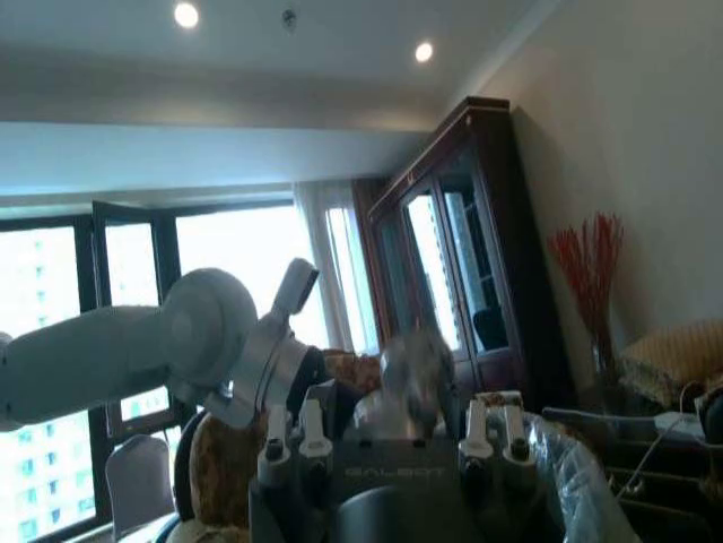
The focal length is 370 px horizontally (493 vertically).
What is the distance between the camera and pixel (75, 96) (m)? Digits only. 2.12
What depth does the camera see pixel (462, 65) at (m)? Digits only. 2.91
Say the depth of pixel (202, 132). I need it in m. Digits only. 2.44
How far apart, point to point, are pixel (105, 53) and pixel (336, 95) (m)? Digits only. 1.49
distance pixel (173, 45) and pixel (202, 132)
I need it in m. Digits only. 0.42
